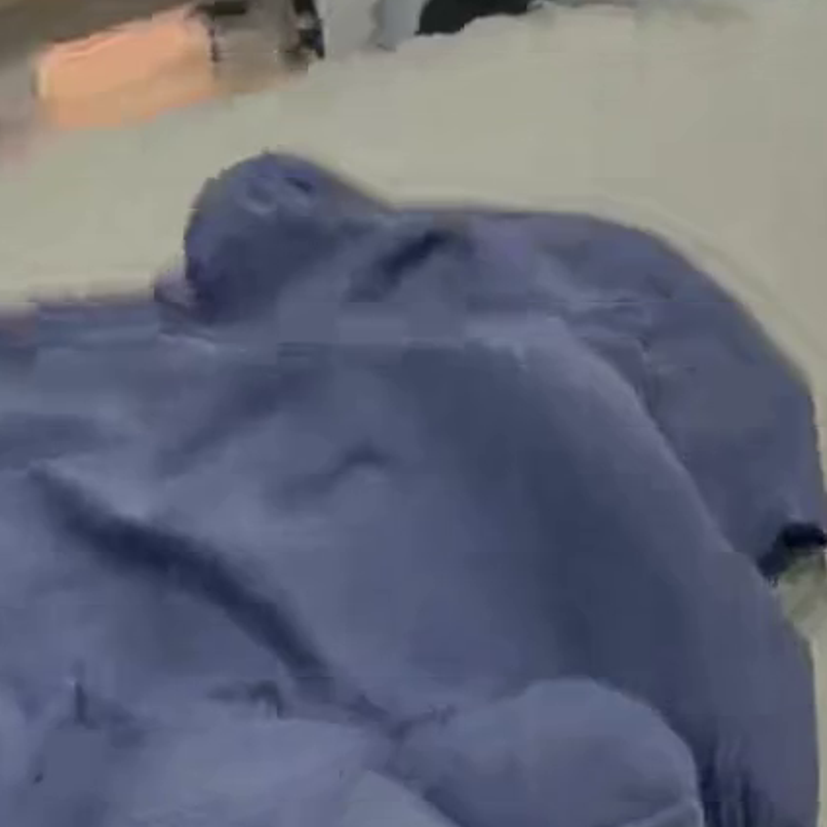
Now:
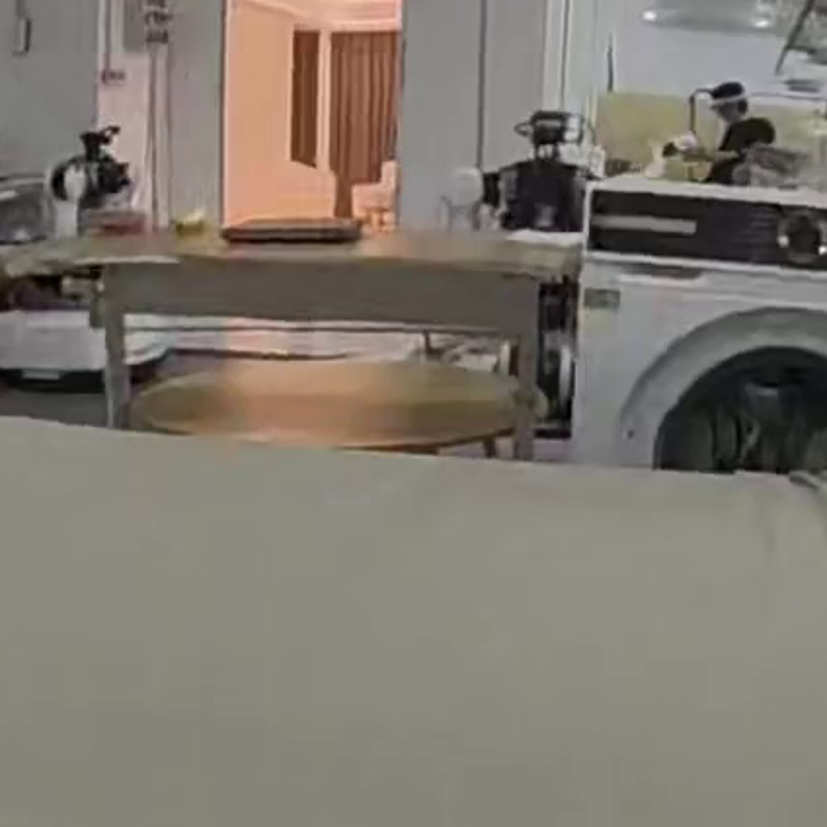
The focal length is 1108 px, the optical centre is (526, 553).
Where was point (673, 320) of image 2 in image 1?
out of view
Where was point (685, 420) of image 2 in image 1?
[440, 18]
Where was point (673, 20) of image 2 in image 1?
out of view
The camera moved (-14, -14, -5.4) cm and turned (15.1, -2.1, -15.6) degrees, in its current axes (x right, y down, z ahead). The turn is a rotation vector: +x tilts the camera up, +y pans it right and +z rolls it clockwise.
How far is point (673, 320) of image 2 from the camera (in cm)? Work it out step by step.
Match in image 1: out of view, so can't triangulate
Depth by eye ≈ 143.9 cm
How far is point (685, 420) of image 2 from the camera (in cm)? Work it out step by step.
Match in image 1: (440, 18)
Lens distortion: too large to triangulate
Depth by eye ≈ 150.9 cm
